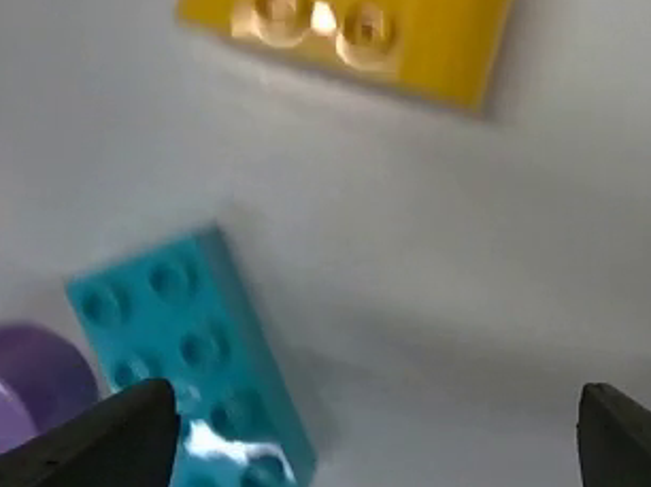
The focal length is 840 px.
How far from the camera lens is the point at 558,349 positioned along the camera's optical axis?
0.188 m

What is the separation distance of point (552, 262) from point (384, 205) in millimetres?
40

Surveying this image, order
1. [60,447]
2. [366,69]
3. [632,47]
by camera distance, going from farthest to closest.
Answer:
[632,47], [366,69], [60,447]

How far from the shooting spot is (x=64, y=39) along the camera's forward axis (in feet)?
0.641

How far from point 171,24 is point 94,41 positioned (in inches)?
0.71

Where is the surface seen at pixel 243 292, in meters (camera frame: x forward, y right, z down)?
(0.195, -0.018, 0.011)

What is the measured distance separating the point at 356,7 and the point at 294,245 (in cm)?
6.4

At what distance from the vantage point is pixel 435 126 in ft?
0.610

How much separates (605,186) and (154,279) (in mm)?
100

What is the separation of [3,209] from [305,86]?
0.252 feet

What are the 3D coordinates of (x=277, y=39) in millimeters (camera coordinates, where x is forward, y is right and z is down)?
(152, -8, -36)

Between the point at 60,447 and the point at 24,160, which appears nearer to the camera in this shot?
the point at 60,447

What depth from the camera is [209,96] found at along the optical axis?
0.192m

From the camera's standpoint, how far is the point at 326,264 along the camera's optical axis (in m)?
0.194

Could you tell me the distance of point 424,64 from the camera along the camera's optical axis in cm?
15.0

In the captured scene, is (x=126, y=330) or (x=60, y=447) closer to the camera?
(x=60, y=447)

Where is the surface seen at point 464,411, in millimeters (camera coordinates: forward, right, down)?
(194, 33, 40)

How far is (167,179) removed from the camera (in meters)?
0.196

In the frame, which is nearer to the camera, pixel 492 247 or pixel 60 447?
pixel 60 447

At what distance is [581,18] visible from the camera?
17.9cm

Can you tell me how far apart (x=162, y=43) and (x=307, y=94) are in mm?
34

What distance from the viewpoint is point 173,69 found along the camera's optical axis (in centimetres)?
19.3

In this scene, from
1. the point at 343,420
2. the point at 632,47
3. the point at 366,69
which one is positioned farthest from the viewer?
the point at 343,420
